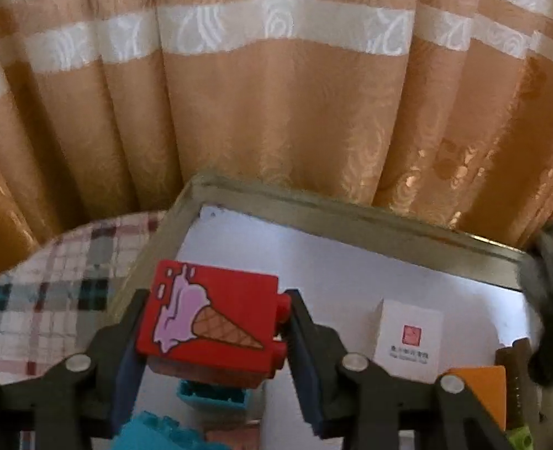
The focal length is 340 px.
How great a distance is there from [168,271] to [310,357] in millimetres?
50

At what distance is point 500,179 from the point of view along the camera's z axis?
52.6 centimetres

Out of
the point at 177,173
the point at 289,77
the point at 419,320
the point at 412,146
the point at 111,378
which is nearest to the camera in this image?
the point at 111,378

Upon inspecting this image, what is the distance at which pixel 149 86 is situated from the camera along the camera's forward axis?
8.70 inches

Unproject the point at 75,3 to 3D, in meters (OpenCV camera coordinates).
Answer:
(-0.130, -0.154, 0.164)

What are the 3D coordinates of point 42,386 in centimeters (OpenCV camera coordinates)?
(-5.3, 3.9, 5.9)

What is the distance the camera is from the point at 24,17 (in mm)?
160

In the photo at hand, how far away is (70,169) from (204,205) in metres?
0.161

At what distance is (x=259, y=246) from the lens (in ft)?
0.740

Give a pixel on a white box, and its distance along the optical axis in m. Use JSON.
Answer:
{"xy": [410, 336], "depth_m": 0.171}

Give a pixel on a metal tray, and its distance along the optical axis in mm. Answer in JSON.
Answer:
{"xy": [335, 217], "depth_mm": 218}

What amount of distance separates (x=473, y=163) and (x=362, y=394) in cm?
49.1

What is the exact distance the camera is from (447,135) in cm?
42.4

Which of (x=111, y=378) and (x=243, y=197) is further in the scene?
(x=243, y=197)

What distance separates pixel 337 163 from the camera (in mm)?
291

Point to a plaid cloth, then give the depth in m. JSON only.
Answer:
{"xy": [15, 334], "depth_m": 0.171}

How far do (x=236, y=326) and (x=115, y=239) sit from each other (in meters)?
0.177

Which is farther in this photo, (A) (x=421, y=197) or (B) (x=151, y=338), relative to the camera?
(A) (x=421, y=197)

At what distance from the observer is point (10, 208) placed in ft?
1.119

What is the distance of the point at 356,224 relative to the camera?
0.711 ft
